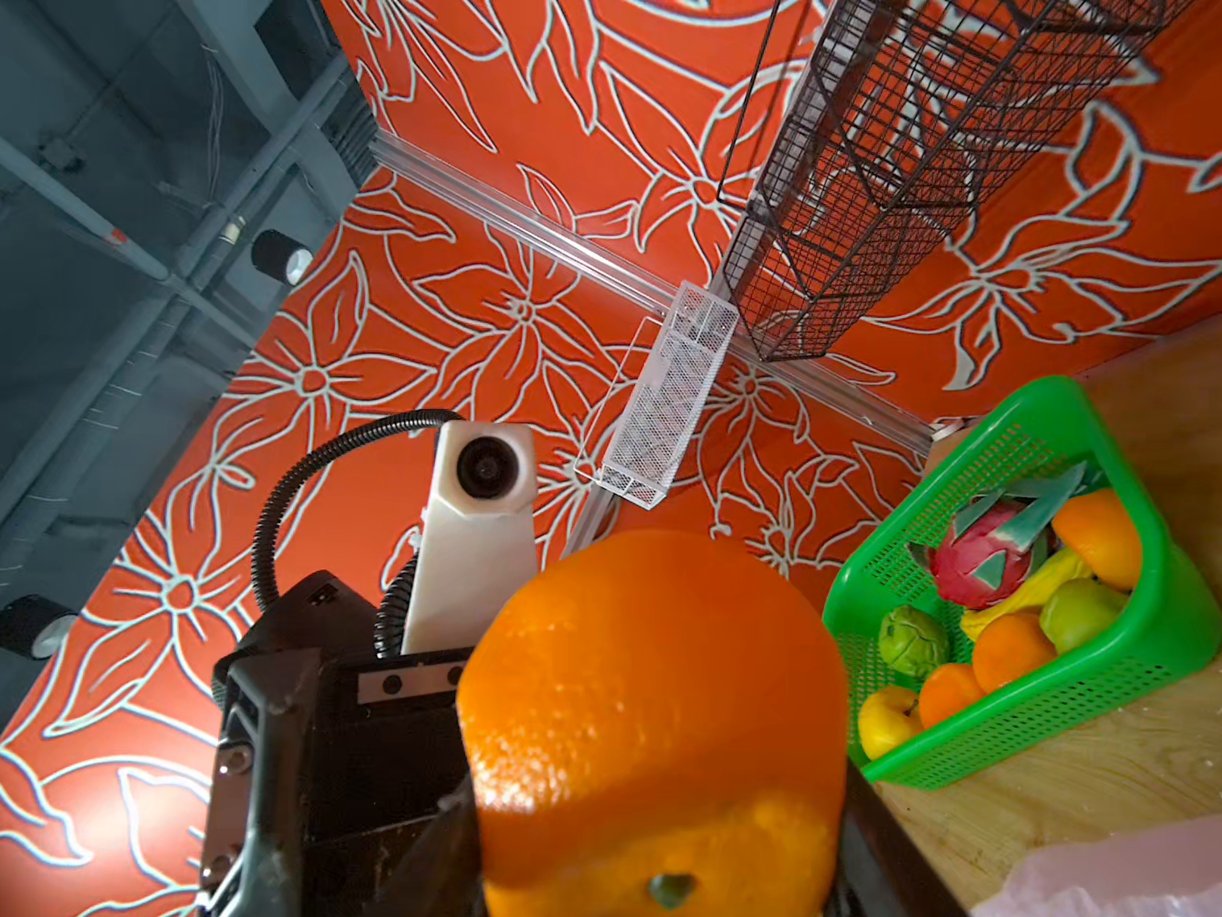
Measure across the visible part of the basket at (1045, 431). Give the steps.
Actual size: about 24.6 cm
Edge pixels: (913, 491), (1066, 729)
Size in pixels = sqrt((1066 - 913)^2 + (729 - 491)^2) = 283 px
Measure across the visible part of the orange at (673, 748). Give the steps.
Actual size: about 5.5 cm
Edge pixels: (466, 748), (845, 748)
Size in pixels = 845 - 466 = 379 px
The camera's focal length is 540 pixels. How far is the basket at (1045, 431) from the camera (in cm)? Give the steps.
Distance from the camera = focal length * actual size / size in pixels = 540 * 24.6 / 283 = 46.9 cm
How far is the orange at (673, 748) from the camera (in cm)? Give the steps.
Distance from the camera = focal length * actual size / size in pixels = 540 * 5.5 / 379 = 7.8 cm
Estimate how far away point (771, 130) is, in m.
0.51
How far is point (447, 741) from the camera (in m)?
0.18
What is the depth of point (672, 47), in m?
0.48
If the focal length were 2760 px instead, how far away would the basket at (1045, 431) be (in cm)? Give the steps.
Distance from the camera = focal length * actual size / size in pixels = 2760 * 24.6 / 283 = 239.9 cm
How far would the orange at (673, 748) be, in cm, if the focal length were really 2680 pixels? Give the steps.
Distance from the camera = focal length * actual size / size in pixels = 2680 * 5.5 / 379 = 38.9 cm
